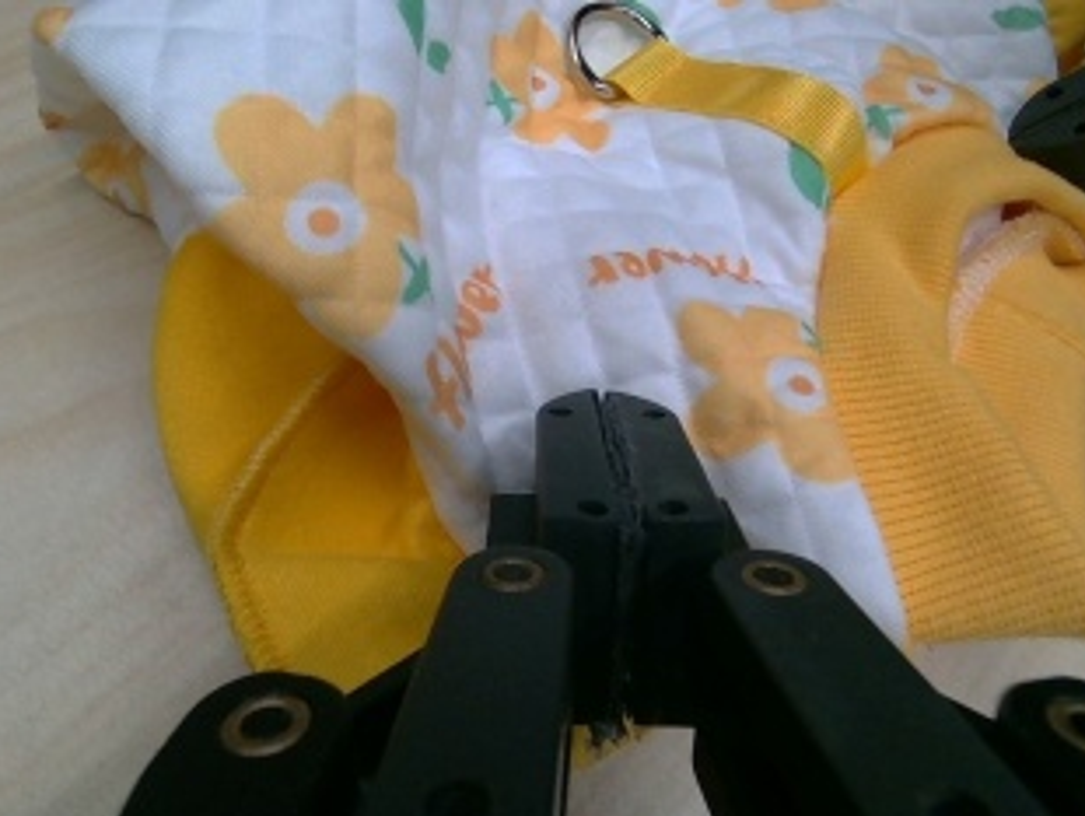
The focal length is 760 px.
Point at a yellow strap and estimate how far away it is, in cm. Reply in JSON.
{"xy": [775, 96], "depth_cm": 12.6}
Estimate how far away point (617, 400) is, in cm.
9.4
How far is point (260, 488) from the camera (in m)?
0.094
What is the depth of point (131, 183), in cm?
12.5
